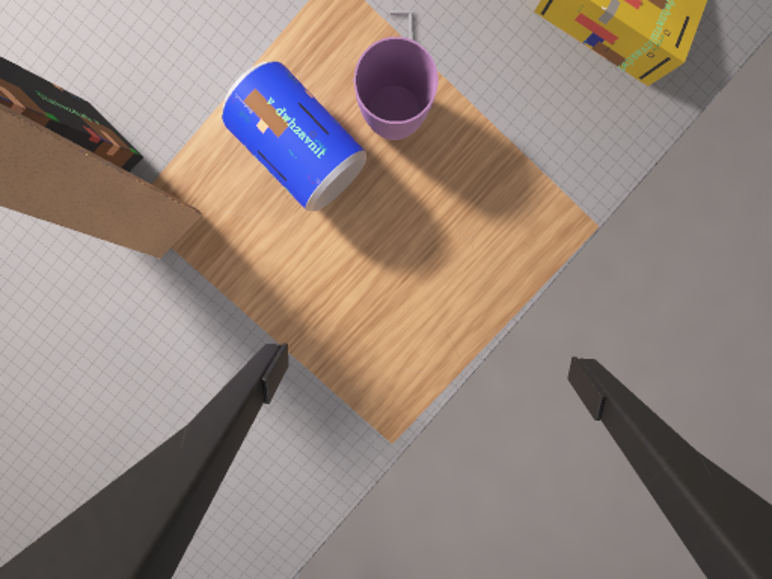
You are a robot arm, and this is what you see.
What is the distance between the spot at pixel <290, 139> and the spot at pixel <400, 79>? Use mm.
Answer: about 130 mm
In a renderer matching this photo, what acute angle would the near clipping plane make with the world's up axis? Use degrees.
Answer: about 85 deg
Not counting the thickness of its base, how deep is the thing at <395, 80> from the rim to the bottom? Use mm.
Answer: about 72 mm
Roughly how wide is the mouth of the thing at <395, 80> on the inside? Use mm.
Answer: about 63 mm
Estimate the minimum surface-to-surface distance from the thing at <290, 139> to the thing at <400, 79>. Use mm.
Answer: about 19 mm
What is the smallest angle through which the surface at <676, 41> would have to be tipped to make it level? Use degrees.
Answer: about 24 deg
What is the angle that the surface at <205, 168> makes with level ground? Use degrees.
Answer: about 0 deg
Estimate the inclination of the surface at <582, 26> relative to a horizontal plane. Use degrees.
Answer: about 90 deg
